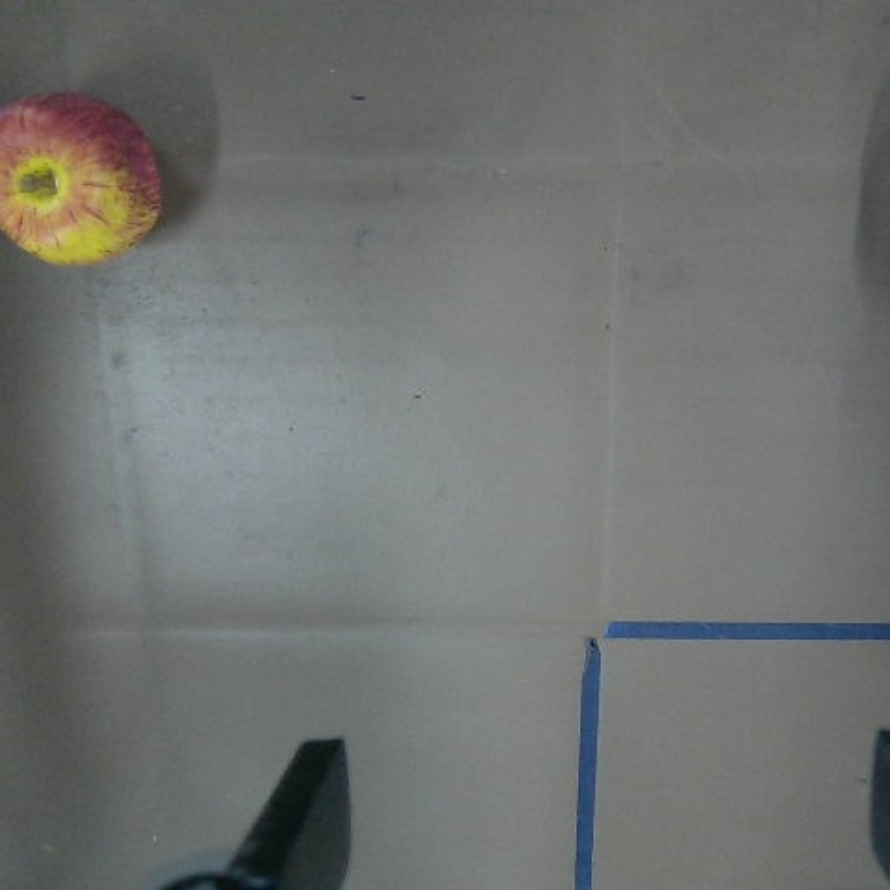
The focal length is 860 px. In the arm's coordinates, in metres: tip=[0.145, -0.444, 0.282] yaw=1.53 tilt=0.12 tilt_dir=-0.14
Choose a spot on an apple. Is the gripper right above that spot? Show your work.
Apple: pixel (62, 165)
Where the gripper would land: (573, 443)
Offset right in the picture ≈ -0.205 m
Offset up in the picture ≈ 0.131 m
Picture right, in the arm's axes = (cos(yaw), sin(yaw)) = (cos(1.53), sin(1.53)) = (0.041, 0.999)
Picture up, in the arm's axes = (-sin(yaw), cos(yaw)) = (-0.999, 0.041)
Move = offset right × picture right + offset up × picture up = -0.205 × (0.041, 0.999) + 0.131 × (-0.999, 0.041) = (-0.139, -0.199) m
New position = tip + move = (0.145, -0.444) + (-0.139, -0.199) = (0.006, -0.643) m
Length of the move = √((-0.139)² + (-0.199)²) = 0.243 m
Lined up (within 0.02 m)? 0.243 ≥ 0.02, so no
